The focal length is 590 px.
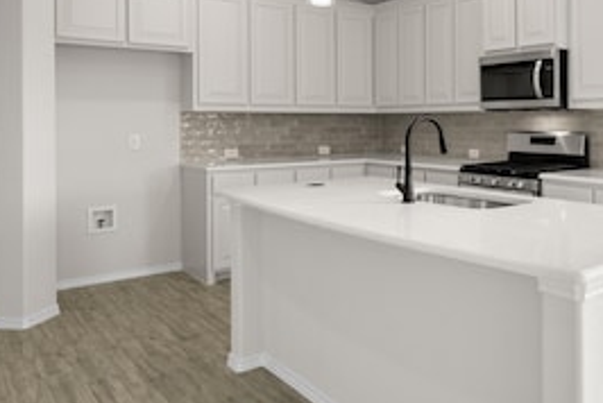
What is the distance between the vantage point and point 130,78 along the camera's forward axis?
204 inches

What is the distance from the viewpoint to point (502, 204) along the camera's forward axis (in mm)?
2454

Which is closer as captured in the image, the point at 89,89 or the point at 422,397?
the point at 422,397

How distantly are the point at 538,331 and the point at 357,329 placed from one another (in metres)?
0.98

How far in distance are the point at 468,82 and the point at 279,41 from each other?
1.74 metres

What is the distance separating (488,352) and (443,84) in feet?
11.6

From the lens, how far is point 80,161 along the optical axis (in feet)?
16.8

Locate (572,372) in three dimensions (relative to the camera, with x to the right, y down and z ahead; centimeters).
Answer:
(67, 42, 139)

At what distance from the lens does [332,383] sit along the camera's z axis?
2.73 meters

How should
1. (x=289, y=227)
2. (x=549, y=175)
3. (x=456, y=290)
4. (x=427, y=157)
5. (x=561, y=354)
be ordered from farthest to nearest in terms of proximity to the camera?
(x=427, y=157), (x=549, y=175), (x=289, y=227), (x=456, y=290), (x=561, y=354)

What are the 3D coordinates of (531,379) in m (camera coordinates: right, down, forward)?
(0.69, 0.52, 1.70)

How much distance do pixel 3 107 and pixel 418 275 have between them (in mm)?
3124

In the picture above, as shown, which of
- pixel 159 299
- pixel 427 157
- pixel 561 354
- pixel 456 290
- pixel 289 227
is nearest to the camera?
pixel 561 354

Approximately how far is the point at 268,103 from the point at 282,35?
63 centimetres

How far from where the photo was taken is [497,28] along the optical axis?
4.21m

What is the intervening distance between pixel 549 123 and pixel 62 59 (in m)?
3.82

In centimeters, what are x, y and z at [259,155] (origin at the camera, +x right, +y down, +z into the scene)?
(-32, -46, 572)

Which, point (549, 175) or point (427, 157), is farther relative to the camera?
point (427, 157)

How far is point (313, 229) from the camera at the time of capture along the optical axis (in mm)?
2769

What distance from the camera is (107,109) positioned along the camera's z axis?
514 centimetres

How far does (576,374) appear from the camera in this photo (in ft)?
4.50

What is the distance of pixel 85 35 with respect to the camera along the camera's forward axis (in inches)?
181
